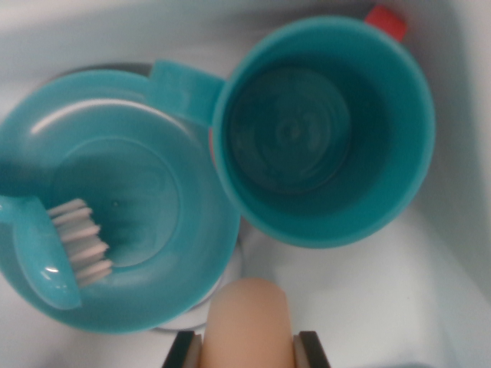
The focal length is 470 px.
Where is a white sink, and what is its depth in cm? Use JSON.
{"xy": [368, 298], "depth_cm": 19.0}
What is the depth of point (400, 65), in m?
0.121
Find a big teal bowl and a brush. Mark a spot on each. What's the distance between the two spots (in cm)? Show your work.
Big teal bowl: pixel (165, 261), depth ≈ 18.3 cm
Brush: pixel (65, 241), depth ≈ 15.1 cm
Gap in the image plane ≈ 2.8 cm
Depth gap = 18.3 − 15.1 = 3.2 cm
Straight-line distance = √(gap in the image plane² + depth gap²) = √(2.8² + 3.2²) = 4.3 cm
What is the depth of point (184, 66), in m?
0.117
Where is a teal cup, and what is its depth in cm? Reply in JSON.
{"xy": [399, 153], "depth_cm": 13.5}
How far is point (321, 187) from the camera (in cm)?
16.3
